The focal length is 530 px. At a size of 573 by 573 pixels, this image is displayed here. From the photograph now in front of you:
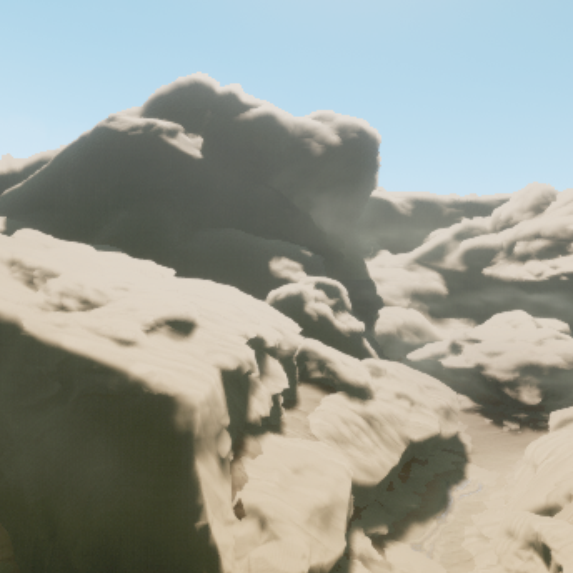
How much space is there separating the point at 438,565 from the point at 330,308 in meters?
23.1

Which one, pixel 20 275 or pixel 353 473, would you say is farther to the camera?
pixel 353 473

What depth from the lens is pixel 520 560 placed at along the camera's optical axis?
2221 centimetres

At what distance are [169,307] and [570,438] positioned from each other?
22.1 meters

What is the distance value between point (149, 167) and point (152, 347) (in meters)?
39.3

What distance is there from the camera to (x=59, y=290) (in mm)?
26246

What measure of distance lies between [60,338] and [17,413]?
367 cm

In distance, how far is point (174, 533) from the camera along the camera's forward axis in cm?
1868

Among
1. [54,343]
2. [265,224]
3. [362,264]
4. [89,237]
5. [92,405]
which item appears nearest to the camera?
[92,405]

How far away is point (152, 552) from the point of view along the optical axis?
59.2ft

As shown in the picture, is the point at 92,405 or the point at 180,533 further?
the point at 92,405

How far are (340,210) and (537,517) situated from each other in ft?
178

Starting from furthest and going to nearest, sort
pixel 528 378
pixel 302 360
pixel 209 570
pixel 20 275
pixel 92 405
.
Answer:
pixel 528 378 → pixel 302 360 → pixel 20 275 → pixel 92 405 → pixel 209 570

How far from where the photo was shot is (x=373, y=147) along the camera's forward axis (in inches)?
3041

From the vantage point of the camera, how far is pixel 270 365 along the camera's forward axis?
101 feet

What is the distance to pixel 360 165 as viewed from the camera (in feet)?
242

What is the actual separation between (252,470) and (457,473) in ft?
61.3

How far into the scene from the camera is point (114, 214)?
183ft

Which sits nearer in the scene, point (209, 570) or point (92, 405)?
point (209, 570)

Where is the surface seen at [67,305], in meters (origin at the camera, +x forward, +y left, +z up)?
(25.81, 11.26, -0.97)

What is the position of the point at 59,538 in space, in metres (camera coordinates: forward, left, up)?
(18.30, 8.38, -9.30)

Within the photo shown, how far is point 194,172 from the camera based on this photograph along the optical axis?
204 ft

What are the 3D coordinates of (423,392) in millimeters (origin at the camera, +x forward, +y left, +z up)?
(40578, -9574, -7693)
